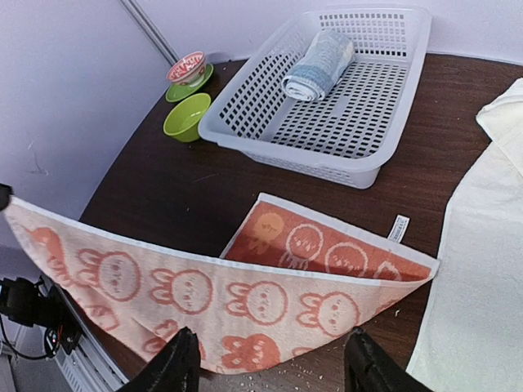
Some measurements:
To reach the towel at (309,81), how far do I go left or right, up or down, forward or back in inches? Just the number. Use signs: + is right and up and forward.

+2.6, +3.4, +14.9

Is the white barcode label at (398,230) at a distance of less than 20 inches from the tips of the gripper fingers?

Yes.

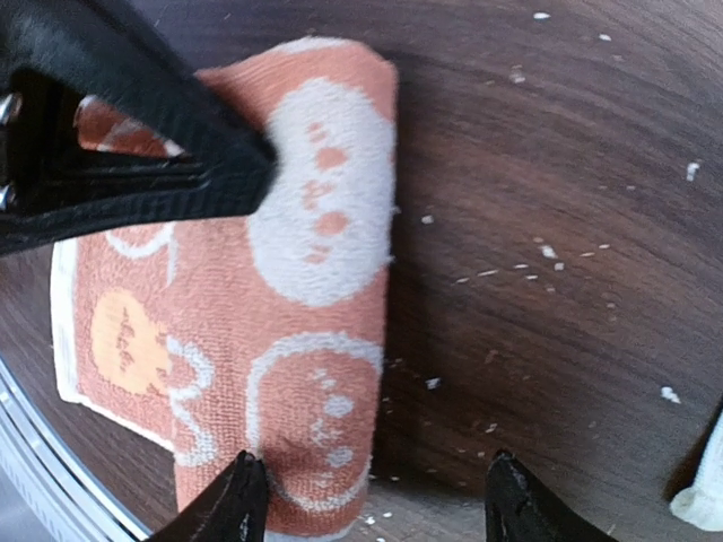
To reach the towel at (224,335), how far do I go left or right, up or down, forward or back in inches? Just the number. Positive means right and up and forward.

-1.5, +1.3, +0.6

